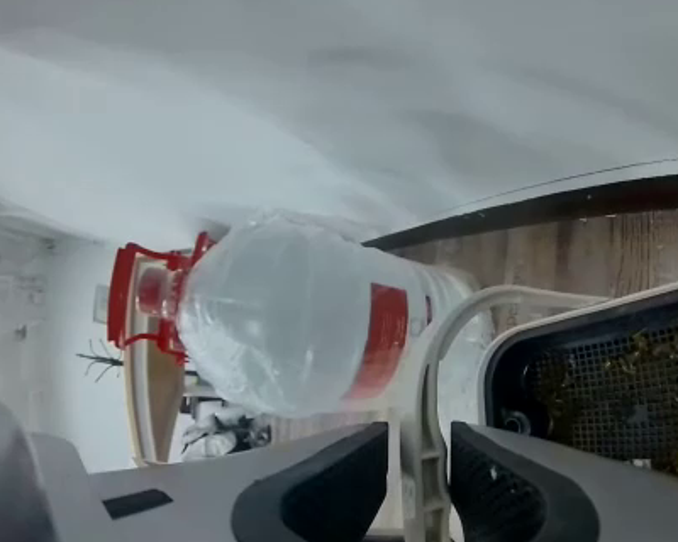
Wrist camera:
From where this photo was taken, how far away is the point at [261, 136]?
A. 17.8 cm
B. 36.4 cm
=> B. 36.4 cm
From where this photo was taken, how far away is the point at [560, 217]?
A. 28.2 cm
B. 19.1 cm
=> A. 28.2 cm
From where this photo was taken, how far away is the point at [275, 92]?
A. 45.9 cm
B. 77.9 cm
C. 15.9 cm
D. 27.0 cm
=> D. 27.0 cm
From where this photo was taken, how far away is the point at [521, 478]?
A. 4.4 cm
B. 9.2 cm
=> A. 4.4 cm
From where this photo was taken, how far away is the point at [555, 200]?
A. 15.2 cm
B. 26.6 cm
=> B. 26.6 cm
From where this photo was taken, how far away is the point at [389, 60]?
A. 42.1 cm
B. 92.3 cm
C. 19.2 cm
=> C. 19.2 cm
